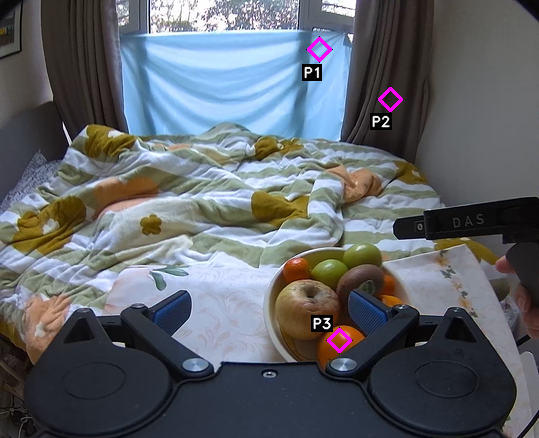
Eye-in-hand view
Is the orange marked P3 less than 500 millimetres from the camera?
Yes
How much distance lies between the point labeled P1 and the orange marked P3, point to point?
About 1402 millimetres
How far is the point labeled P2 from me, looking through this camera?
About 1094 millimetres
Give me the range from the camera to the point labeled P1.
About 1060 millimetres
